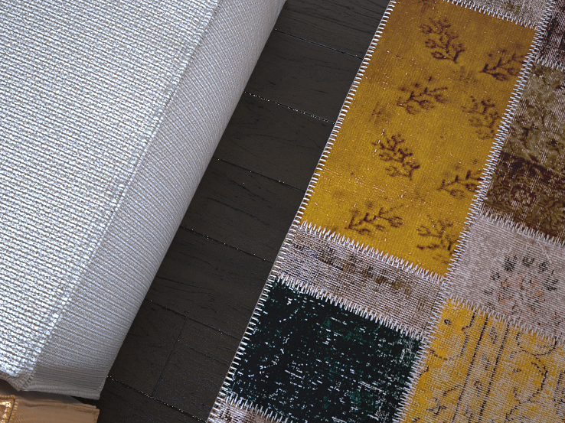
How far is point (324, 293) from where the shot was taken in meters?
1.21

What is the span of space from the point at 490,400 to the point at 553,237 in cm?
31

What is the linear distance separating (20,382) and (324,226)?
60 cm

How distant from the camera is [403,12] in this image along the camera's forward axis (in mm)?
1374

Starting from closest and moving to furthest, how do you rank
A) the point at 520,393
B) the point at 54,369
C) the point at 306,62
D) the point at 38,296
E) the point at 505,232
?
the point at 38,296 → the point at 54,369 → the point at 520,393 → the point at 505,232 → the point at 306,62

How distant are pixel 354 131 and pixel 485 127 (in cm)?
25

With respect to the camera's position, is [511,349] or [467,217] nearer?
[511,349]

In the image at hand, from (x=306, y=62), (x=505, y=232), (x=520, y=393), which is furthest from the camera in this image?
(x=306, y=62)

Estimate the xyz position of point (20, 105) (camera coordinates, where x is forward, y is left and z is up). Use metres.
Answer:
(0.93, 0.36, 0.15)

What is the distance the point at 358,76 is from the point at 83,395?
0.77 metres

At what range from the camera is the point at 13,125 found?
0.92m

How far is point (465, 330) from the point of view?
1175mm

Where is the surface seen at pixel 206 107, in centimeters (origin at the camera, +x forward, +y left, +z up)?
(107, 12, 17)

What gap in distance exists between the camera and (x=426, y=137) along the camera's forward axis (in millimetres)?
1288

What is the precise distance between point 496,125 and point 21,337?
0.91 m

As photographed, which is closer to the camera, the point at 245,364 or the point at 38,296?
the point at 38,296

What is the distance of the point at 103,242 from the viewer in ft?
3.05

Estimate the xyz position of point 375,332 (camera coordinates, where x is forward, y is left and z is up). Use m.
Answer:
(1.18, -0.16, -0.21)

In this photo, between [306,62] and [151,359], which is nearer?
[151,359]

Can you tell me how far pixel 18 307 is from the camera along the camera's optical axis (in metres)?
0.86

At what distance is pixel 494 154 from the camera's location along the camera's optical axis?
1.27 m

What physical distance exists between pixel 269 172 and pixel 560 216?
53 centimetres

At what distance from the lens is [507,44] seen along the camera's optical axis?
52.8 inches
